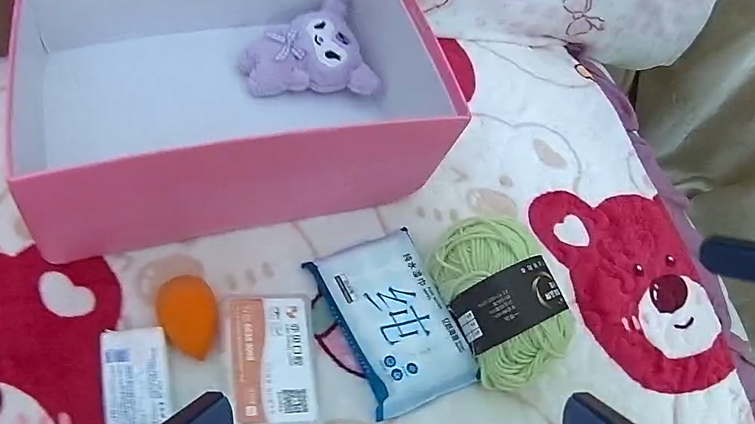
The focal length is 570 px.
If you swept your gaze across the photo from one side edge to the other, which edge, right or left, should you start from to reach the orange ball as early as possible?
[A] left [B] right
A
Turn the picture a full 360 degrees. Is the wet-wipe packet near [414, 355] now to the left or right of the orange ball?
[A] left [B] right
B
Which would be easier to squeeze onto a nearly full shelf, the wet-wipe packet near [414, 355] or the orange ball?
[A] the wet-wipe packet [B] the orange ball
B
